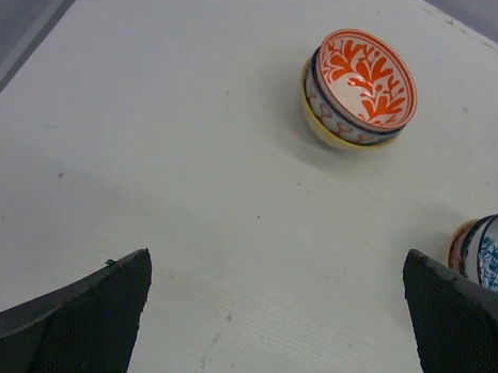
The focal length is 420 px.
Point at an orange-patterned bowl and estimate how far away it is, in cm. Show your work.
Pixel: (366, 79)
Opposite edges: (324, 40), (406, 122)
Size in pixels = sqrt((406 - 324)^2 + (122 - 40)^2) = 116 px
Physical size: about 11.4 cm
Depth = focal length * physical size / size in pixels = 420 * 11.4 / 116 = 41.3 cm
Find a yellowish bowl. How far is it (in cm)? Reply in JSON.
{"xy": [323, 133], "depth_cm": 41.2}
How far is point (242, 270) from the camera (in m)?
0.386
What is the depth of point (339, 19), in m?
0.541
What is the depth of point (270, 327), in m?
0.377
